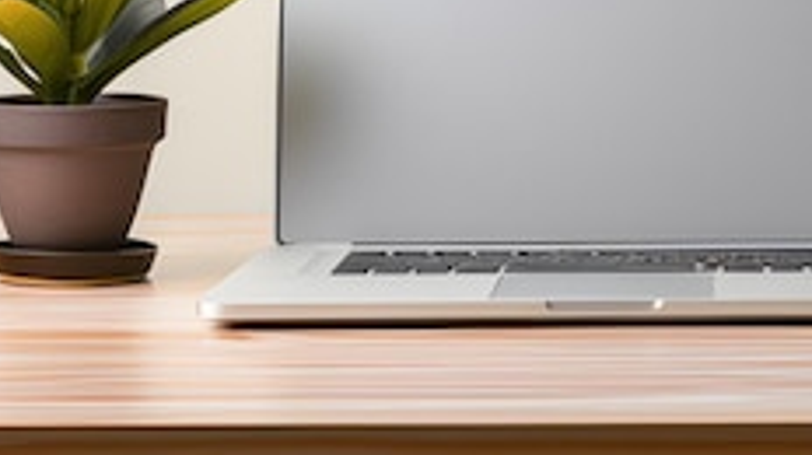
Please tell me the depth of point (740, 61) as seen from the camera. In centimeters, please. Maybe 194.3 centimeters.
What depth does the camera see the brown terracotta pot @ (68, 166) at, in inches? 73.2 inches.
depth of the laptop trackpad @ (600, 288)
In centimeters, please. Its depth is about 176.2 centimeters.
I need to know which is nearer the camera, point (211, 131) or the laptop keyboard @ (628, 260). Pretty sure it's the laptop keyboard @ (628, 260).
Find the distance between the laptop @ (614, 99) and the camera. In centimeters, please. Approximately 193.8 centimeters.
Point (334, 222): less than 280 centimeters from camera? Yep
